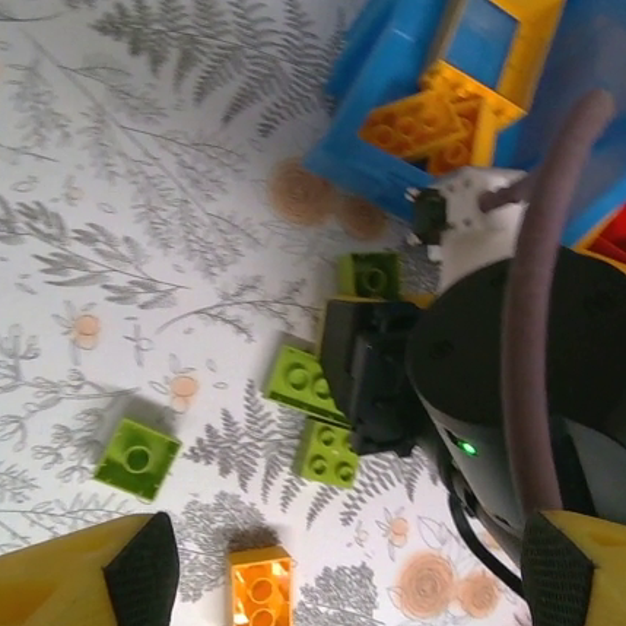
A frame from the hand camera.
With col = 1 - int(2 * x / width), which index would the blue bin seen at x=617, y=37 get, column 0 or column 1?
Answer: column 0
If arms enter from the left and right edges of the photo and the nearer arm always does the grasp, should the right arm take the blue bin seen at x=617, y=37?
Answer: yes
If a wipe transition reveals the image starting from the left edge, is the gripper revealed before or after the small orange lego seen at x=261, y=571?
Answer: after
